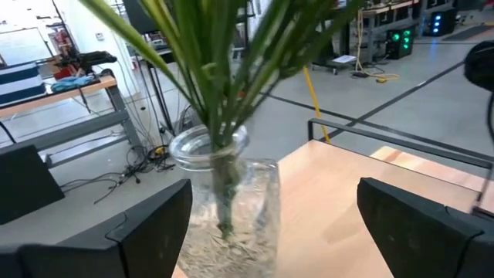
* **distance from camera to the vase near (230,242):** 147 millimetres
* **the vase near (230,242) left or right of hand:** left
